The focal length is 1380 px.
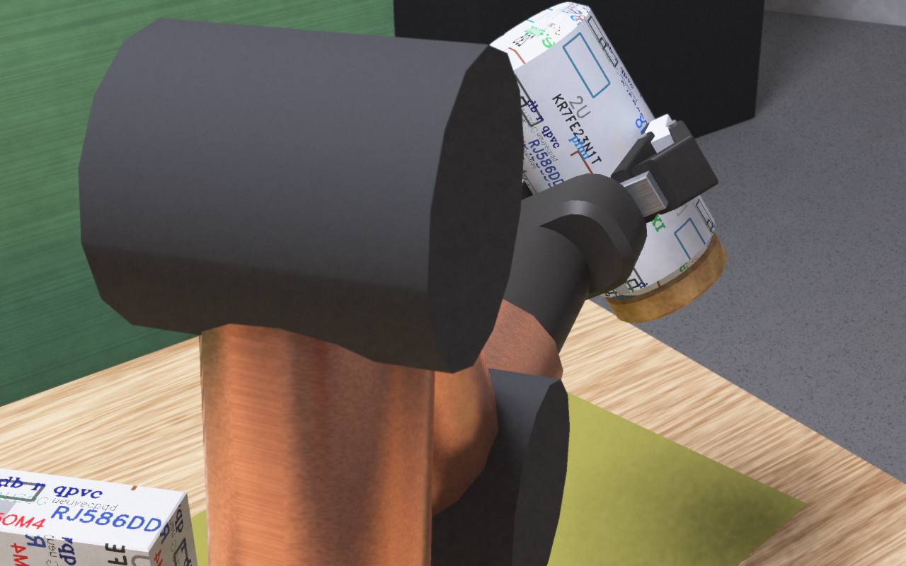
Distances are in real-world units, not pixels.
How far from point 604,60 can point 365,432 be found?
347 mm

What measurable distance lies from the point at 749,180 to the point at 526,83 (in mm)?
2314

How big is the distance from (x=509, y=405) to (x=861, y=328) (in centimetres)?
199.8

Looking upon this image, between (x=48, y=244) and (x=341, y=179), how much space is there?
32.49 inches

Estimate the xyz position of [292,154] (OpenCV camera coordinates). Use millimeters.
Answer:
(-34, -28, 296)

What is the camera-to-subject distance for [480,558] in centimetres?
43.9

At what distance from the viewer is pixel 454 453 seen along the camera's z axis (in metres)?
0.412

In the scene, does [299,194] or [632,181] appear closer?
[299,194]

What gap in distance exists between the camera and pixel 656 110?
9.654 feet

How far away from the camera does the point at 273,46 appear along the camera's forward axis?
315mm

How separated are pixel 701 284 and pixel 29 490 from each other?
0.319 metres

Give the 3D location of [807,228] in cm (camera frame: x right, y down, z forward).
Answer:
(68.4, -10.6, 266.0)

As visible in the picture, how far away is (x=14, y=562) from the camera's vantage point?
21.20 inches

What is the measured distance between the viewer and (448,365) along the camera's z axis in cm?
31.4

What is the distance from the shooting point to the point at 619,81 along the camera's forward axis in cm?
63.8

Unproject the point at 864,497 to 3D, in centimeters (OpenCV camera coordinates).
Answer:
(24.8, 12.9, 83.2)

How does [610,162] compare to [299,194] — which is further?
[610,162]

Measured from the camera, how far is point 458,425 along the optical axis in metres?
0.402

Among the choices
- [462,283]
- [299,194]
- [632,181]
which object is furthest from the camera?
[632,181]

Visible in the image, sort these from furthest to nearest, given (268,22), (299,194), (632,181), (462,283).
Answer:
(268,22), (632,181), (462,283), (299,194)

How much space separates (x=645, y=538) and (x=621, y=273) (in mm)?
275

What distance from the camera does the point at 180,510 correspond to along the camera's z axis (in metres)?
0.546
